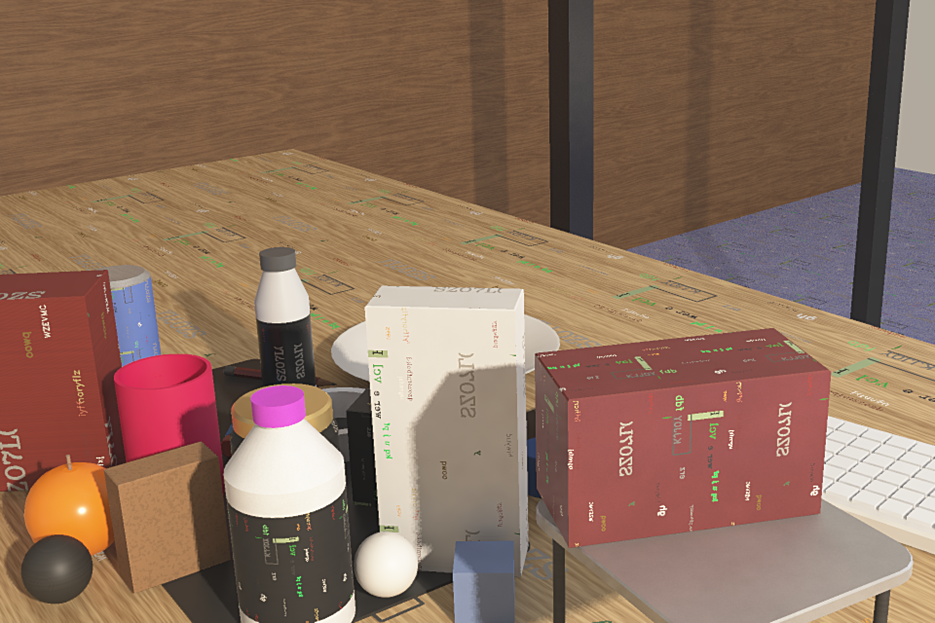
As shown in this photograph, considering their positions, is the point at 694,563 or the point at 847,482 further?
the point at 847,482

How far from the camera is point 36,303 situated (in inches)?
32.16

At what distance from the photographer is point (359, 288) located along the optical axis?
130.6cm

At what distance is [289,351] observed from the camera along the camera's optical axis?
96.9 centimetres

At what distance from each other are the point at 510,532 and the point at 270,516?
161 millimetres

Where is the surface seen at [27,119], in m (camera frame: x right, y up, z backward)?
(-1.116, 0.488, -2.915)

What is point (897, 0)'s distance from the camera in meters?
2.348

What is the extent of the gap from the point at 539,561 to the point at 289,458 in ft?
0.658

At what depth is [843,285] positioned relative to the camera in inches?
155.13

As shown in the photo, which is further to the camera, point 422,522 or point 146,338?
point 146,338

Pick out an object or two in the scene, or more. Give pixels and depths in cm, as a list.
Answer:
- bottle [289, 517]: 64.1 cm
- ball [56, 568]: 70.4 cm

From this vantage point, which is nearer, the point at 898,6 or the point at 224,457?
the point at 224,457

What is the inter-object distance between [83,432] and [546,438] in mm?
424

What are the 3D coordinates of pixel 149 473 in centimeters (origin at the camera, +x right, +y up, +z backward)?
(-19.8, -10.1, -71.6)

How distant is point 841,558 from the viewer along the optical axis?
541 mm

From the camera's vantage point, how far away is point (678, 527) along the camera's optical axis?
0.565 metres

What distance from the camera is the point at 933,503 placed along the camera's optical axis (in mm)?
772

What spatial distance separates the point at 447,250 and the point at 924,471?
74.0 centimetres
